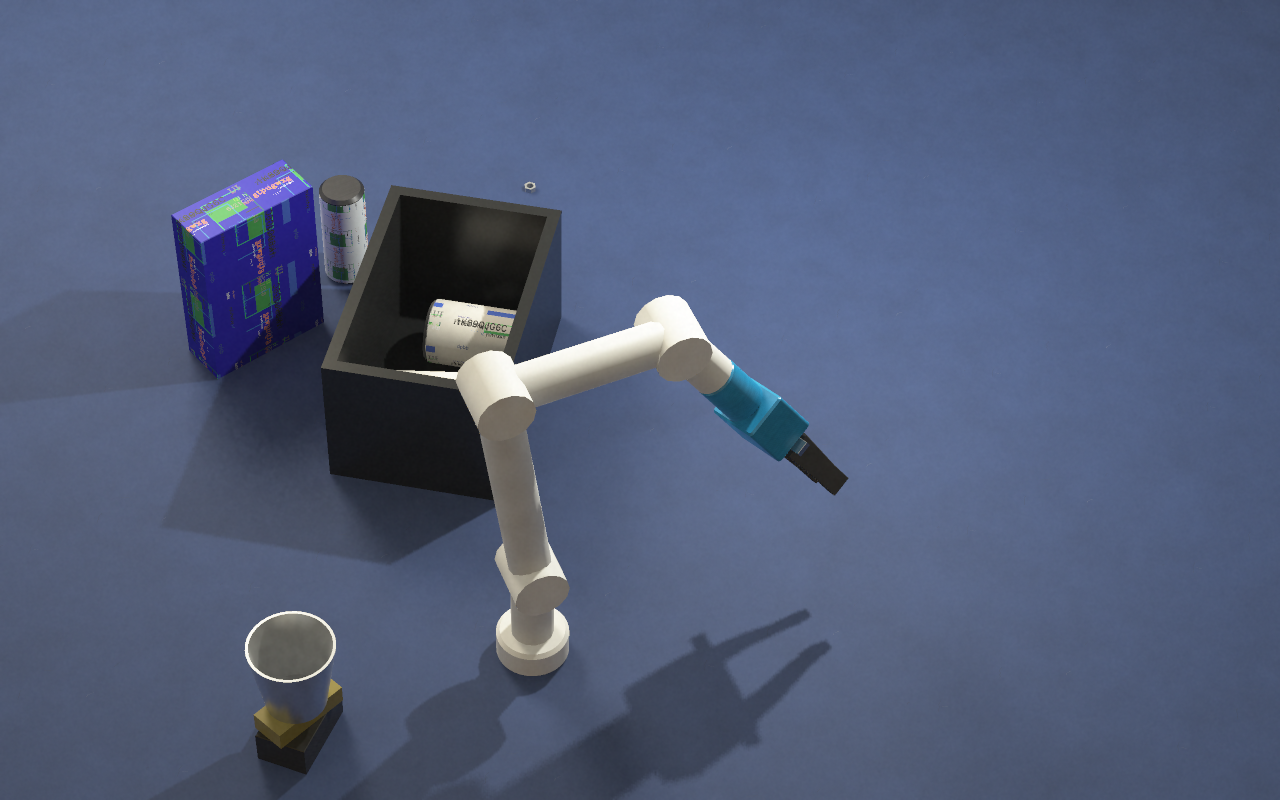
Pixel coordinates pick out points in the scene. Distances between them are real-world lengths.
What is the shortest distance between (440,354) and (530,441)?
14.8cm

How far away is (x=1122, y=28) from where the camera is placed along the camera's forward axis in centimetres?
370.8

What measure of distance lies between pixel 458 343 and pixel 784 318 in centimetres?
39.9

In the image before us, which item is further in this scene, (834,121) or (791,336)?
(834,121)

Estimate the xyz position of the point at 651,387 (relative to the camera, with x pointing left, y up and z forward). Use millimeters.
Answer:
(-13, 14, 3233)

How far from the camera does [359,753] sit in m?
2.87

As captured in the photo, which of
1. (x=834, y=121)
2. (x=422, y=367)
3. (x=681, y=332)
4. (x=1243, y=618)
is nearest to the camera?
(x=681, y=332)

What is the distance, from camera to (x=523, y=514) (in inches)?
108.92

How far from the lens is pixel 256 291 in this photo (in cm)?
318.1

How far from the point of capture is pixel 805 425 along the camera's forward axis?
9.380 feet

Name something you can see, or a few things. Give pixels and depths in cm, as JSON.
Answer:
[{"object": "cup", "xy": [292, 664], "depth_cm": 284.4}]

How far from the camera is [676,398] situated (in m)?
3.22

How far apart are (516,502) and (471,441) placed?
30.6 centimetres

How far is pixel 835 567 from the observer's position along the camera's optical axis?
3.05 meters

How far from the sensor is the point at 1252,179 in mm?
3506

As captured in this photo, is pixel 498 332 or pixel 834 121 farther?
pixel 834 121

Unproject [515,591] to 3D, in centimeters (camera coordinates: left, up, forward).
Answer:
(12.6, -19.4, 284.2)

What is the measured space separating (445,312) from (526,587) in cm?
48.1
